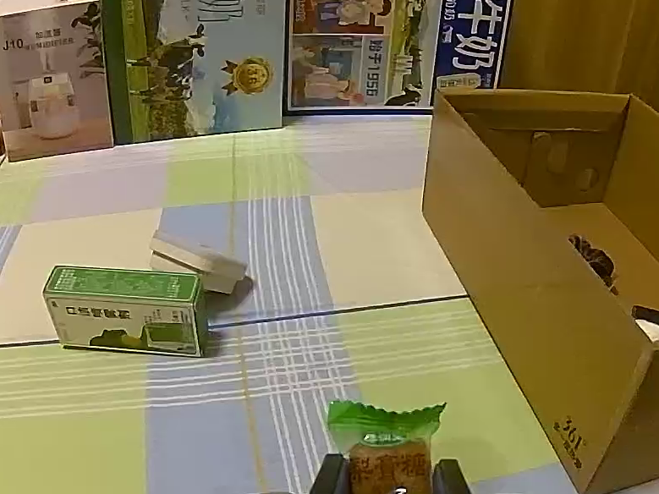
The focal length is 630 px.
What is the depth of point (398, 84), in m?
0.755
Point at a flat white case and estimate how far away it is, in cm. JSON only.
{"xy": [200, 260], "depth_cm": 43.6}
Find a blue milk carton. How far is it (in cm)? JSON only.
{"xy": [403, 28], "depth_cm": 70.7}
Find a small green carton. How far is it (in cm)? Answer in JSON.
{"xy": [129, 311], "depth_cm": 40.5}
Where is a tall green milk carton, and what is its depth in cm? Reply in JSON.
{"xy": [196, 24], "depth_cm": 60.3}
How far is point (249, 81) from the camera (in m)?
0.670
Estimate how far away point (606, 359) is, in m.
0.325
